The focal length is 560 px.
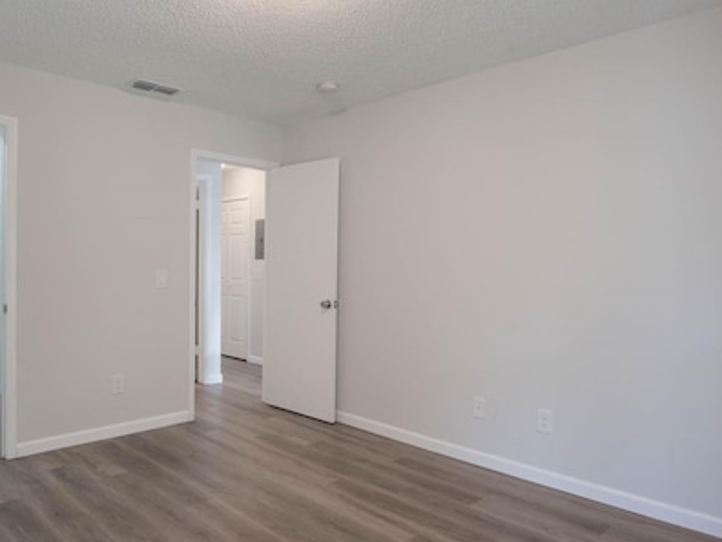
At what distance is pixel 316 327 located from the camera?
4.46 meters

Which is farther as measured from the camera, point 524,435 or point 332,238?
point 332,238

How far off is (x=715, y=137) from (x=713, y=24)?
1.72ft

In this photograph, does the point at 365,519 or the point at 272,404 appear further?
the point at 272,404

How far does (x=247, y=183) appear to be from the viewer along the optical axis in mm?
6978

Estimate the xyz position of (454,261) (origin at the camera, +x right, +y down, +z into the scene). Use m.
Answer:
(0.59, -0.06, 3.71)

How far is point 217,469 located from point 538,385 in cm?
193

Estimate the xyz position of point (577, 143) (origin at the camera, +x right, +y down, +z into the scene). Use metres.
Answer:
(1.16, -0.70, 3.20)

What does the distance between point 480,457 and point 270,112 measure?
2.96m

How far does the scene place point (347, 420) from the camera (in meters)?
4.34

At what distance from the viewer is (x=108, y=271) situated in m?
3.74

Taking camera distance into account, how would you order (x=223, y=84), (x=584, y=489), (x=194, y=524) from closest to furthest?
(x=194, y=524), (x=584, y=489), (x=223, y=84)

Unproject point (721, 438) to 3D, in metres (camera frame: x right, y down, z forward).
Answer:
(1.64, 0.77, 2.76)

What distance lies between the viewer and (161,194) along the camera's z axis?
4033 mm

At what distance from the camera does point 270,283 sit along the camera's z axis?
4.82 m

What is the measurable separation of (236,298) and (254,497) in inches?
173

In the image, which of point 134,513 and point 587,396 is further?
point 587,396

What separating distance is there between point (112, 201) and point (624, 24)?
322cm

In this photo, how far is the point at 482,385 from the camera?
3.56 meters

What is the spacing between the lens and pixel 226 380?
5765 mm

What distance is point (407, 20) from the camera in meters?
2.82

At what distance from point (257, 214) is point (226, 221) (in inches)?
27.1

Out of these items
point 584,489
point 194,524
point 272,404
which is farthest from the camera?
point 272,404
